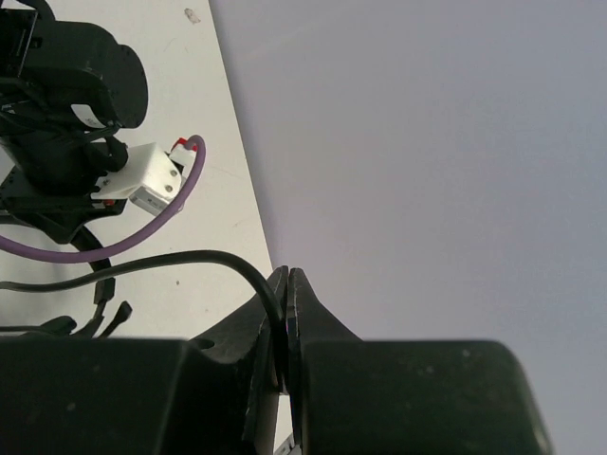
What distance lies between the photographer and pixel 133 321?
0.53m

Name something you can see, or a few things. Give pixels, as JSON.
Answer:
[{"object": "thin black cable", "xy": [191, 254]}, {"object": "thick purple robot cable", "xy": [175, 201]}]

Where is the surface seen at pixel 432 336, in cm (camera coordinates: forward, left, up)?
(61.2, -21.4, -17.0)

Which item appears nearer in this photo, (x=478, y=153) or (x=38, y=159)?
(x=38, y=159)

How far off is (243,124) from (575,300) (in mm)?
619

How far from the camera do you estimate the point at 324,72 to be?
2.004 feet

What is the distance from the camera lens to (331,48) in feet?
1.95

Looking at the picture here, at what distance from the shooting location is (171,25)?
2.036 feet

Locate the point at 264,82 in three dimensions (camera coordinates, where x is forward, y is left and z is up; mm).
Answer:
(684, 73, 278)

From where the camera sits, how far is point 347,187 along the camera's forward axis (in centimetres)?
63.9

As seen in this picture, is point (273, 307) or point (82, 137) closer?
point (273, 307)

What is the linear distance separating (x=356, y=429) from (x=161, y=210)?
1.078 ft

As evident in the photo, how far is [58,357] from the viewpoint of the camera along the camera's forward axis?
3.2 cm

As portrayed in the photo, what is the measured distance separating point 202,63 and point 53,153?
43.7 centimetres

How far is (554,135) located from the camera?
460mm

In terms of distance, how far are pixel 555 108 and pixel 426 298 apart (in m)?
0.32

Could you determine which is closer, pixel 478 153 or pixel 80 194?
pixel 80 194

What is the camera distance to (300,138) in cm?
66.9
